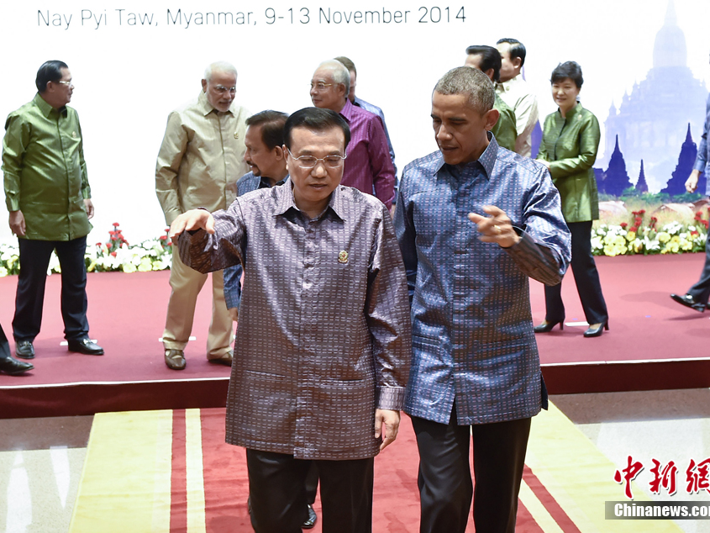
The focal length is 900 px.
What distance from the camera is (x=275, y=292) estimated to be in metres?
2.19

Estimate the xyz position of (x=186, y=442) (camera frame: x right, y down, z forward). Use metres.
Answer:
(-0.74, 0.77, 3.94)

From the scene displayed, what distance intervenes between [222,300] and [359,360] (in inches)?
98.0

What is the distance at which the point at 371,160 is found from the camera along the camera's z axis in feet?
14.6

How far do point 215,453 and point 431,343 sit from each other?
1740 mm

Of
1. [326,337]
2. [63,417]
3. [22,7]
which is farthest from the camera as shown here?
[22,7]

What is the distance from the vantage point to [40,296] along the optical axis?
4.87m

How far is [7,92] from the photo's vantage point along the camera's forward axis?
7732 mm

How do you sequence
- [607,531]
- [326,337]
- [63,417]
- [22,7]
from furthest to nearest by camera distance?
[22,7] → [63,417] → [607,531] → [326,337]

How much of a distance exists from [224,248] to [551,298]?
335cm

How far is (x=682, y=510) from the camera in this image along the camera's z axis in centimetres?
321

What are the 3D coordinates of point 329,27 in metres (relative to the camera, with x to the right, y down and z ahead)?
(-0.22, -2.11, 7.99)

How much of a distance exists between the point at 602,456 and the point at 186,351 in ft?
7.61

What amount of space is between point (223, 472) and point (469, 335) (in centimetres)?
165

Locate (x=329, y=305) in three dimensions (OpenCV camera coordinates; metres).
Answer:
(-0.06, 0.09, 2.17)

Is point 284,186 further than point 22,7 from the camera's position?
No

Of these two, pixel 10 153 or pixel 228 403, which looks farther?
pixel 10 153

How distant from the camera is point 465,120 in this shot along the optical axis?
2.30 m

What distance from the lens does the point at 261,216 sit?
2225 millimetres

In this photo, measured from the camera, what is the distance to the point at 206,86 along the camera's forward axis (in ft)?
14.7

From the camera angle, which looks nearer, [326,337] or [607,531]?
[326,337]

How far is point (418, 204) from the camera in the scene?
2398 mm

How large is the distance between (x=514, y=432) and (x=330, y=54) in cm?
618
